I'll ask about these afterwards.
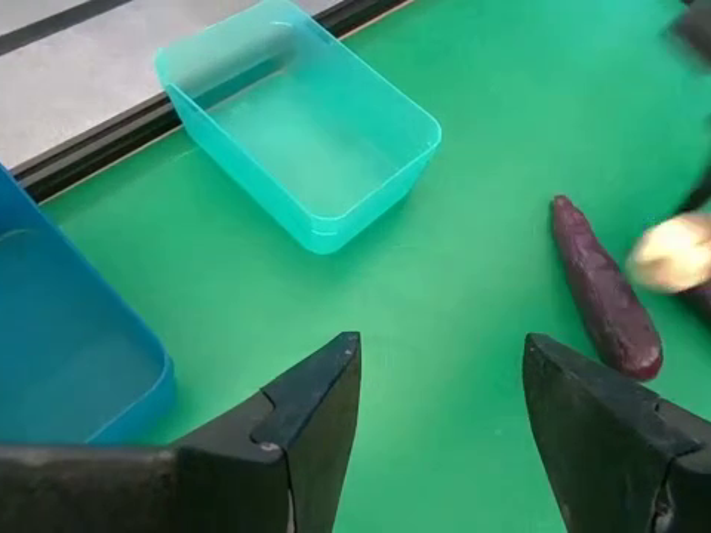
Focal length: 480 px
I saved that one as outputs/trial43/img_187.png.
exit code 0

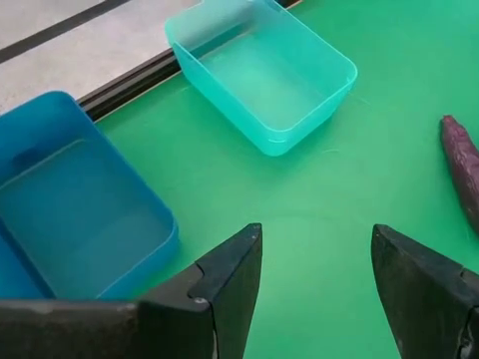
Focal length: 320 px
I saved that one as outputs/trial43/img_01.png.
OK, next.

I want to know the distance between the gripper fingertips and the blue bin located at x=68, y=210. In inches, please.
11.2 in
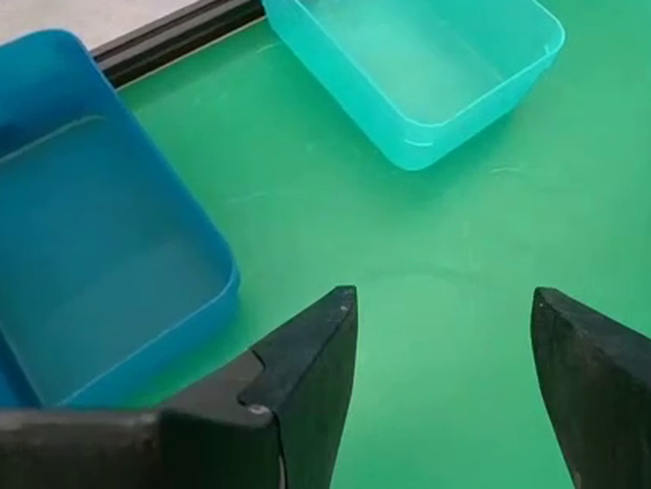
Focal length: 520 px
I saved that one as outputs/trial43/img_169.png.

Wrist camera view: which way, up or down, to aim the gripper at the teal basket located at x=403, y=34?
Up
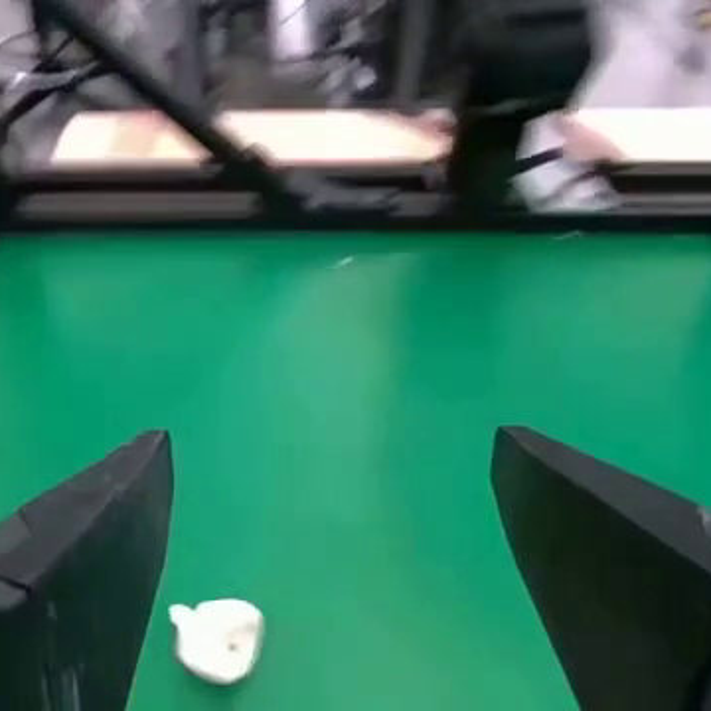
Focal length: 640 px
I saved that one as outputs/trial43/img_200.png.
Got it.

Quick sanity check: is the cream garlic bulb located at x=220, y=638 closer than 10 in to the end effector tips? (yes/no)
Yes
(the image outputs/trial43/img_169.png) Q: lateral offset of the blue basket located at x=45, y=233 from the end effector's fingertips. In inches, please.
7.9 in left
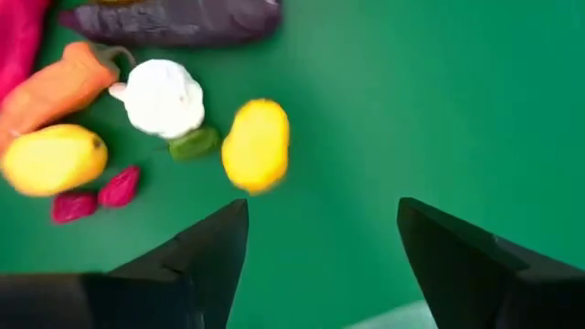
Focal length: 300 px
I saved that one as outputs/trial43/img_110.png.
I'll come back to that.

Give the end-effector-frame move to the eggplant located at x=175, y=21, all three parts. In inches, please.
3.5 in left, 3.0 in up and 4.9 in forward
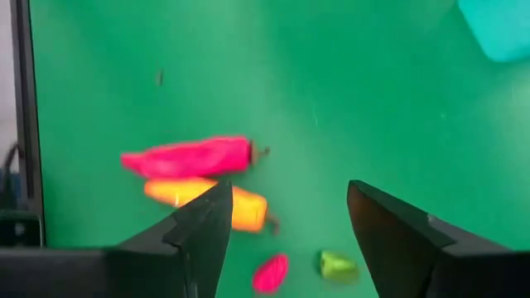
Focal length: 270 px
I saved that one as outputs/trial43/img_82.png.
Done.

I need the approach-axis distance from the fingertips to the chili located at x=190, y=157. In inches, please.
5.9 in
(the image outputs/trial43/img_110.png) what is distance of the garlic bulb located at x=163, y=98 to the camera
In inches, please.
8.0 in
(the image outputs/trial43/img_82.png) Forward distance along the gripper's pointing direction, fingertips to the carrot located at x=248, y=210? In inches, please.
4.9 in
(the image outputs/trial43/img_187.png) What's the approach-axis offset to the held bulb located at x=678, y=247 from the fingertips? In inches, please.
6.4 in
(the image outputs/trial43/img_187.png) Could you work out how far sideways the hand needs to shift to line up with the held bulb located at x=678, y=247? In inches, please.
6.1 in right
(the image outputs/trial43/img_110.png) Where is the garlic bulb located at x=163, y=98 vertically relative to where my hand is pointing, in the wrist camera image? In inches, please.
1.1 in up
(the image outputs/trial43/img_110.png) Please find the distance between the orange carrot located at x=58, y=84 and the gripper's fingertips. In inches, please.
8.4 in
